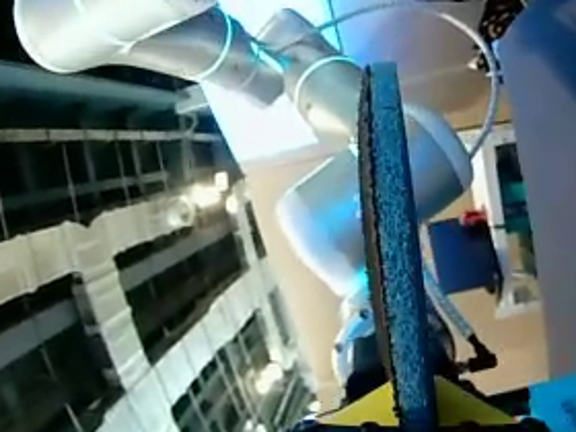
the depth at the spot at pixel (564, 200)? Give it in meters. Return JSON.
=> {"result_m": 0.613}
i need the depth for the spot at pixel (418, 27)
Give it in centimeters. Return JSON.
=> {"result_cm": 179.5}
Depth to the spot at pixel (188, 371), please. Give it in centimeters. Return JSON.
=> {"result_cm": 623.4}
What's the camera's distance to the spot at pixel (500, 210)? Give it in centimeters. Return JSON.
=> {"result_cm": 156.9}
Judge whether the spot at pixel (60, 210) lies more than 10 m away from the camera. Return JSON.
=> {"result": false}
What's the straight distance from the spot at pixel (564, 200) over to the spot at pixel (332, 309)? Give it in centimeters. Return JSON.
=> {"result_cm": 203.3}
